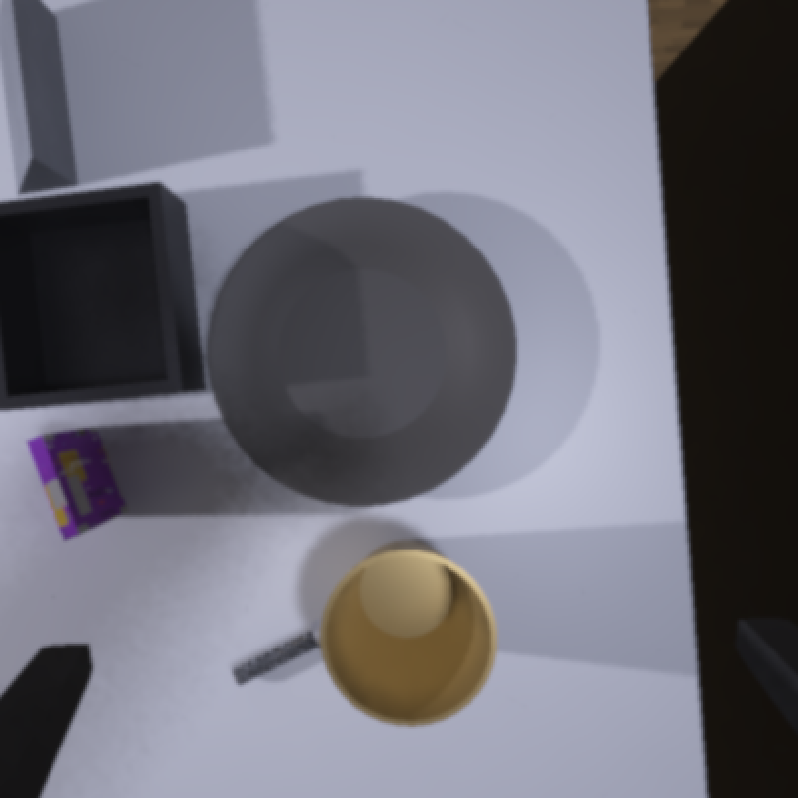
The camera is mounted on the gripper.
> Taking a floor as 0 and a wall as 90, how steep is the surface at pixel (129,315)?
0°
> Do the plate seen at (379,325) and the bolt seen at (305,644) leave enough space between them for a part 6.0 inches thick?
no
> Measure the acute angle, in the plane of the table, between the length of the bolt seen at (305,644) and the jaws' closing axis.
25°
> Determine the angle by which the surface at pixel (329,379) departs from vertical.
90°
